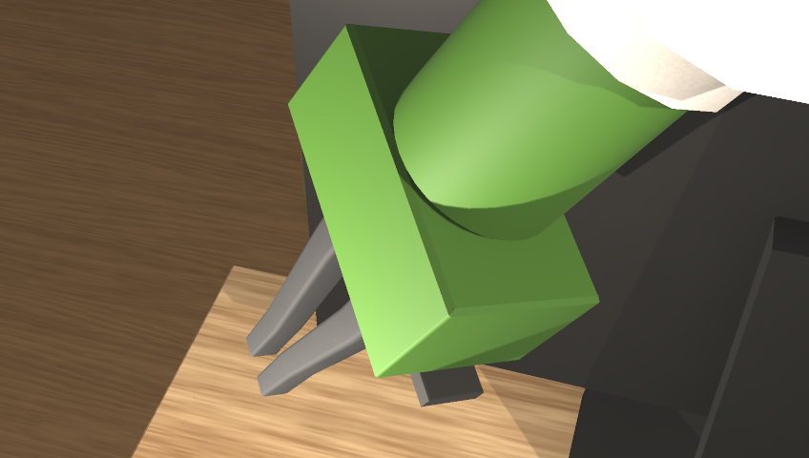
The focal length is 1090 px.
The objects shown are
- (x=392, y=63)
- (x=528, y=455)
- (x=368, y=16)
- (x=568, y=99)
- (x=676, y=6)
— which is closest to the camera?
(x=676, y=6)

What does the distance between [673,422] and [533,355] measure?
0.16 m

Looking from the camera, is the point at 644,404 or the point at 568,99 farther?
the point at 644,404

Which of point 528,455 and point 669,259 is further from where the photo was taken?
point 528,455

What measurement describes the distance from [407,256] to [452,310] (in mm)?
24

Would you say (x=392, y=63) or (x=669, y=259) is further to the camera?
(x=669, y=259)

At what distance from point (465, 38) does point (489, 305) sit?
0.07 meters

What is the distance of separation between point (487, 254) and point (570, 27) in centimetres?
8.5

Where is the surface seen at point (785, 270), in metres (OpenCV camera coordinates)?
(0.199, 0.022, 0.569)

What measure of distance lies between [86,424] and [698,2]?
5.529ft

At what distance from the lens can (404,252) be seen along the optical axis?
31.8 cm

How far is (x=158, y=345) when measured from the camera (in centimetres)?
187.8

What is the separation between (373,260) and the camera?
0.33 m

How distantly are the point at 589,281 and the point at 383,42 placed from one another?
98 mm

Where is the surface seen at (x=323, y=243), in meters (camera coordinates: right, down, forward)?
(-0.029, 0.005, 0.395)

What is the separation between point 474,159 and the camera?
29.7 centimetres

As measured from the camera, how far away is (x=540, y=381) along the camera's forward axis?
0.85 metres

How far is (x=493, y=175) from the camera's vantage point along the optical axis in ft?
0.97

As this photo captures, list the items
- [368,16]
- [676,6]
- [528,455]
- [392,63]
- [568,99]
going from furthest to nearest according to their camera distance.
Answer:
1. [528,455]
2. [368,16]
3. [392,63]
4. [568,99]
5. [676,6]

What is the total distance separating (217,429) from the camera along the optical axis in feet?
2.68

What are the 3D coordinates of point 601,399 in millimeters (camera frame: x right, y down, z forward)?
(149, 129, 826)

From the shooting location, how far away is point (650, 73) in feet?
0.83

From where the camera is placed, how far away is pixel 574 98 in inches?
10.67
